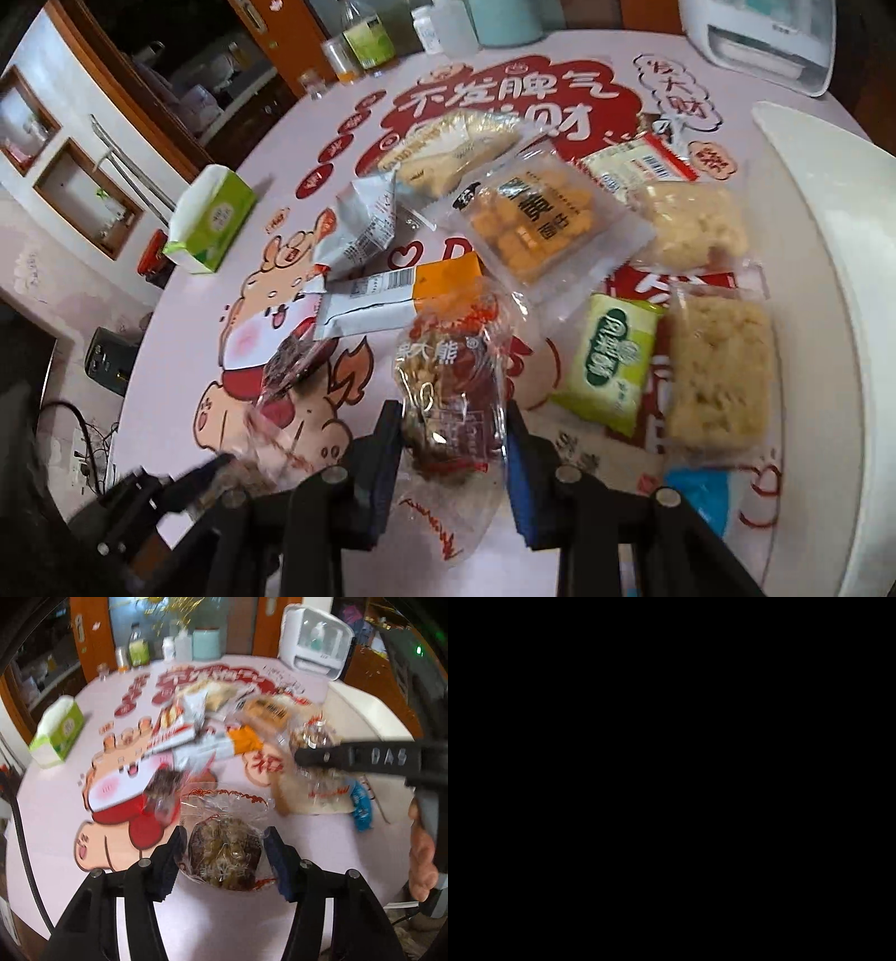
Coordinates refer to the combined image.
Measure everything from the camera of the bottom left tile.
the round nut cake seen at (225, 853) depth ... 4 in
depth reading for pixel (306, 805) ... 8 in
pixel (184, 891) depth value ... 6 in
